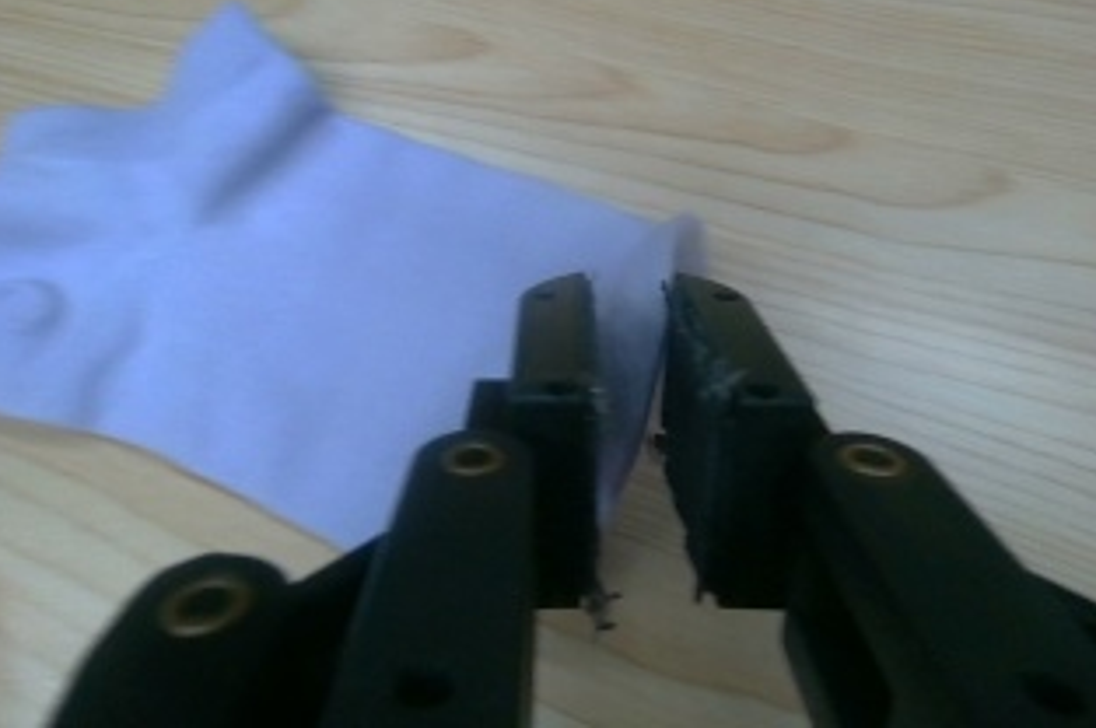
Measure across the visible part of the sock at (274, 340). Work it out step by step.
Physical span ~ 8.4 cm
Opposite edges: (220, 485), (357, 121)
Span in pixels = sqrt((357 - 220)**2 + (485 - 121)**2) = 389 px
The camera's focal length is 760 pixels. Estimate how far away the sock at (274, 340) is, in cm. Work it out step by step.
Distance = focal length * physical span / span in pixels = 760 * 8.4 / 389 = 16.4 cm
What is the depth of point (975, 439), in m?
0.140
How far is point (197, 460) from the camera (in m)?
0.149
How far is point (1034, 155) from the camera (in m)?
0.159
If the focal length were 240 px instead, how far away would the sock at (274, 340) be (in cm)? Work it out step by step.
Distance = focal length * physical span / span in pixels = 240 * 8.4 / 389 = 5.2 cm
